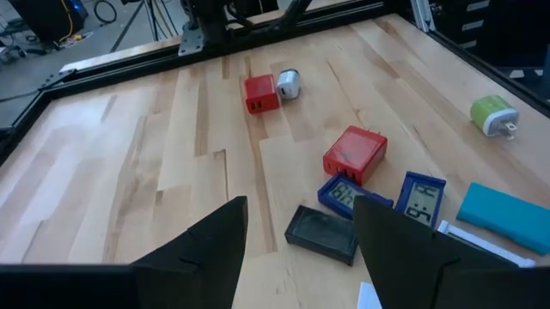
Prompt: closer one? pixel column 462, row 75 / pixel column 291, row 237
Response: Pixel column 291, row 237 is closer.

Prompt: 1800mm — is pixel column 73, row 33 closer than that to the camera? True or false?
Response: False

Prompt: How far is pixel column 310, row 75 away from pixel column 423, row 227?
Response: That's roughly 405mm.

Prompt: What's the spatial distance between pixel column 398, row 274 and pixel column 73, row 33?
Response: Looks like 4963mm.

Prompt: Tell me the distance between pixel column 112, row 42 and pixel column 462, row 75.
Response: Straight line: 3996mm.

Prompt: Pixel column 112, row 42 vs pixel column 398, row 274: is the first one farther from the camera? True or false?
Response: True

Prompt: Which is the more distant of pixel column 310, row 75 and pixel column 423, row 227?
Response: Pixel column 310, row 75 is farther.

